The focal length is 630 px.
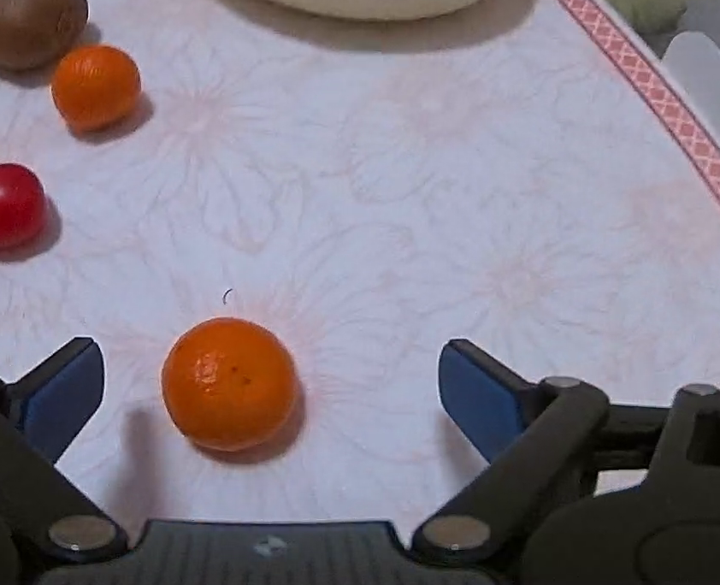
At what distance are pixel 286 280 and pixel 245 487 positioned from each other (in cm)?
7.1

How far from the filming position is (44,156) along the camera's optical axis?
0.733 ft

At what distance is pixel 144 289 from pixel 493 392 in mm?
130

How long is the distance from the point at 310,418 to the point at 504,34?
0.211 meters

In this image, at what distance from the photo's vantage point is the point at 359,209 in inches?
9.04

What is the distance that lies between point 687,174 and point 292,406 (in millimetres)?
201

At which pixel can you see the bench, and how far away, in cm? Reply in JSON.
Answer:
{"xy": [345, 150], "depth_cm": 24.3}

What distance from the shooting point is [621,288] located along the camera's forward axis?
0.226 metres

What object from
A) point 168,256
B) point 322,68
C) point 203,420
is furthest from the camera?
point 322,68

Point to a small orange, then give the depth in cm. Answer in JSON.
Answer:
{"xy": [231, 383], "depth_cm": 16.3}

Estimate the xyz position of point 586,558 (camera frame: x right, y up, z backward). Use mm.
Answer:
(23, -27, -57)

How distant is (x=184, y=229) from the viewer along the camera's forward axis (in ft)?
0.710

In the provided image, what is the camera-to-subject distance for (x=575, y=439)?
3.28 inches

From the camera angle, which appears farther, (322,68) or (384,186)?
(322,68)

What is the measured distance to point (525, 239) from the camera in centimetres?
23.2

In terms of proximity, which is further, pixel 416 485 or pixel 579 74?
pixel 579 74

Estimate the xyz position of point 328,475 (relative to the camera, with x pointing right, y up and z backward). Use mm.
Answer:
(-8, -53, -181)

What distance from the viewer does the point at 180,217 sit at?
21.8 centimetres

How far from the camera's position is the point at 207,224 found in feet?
0.718
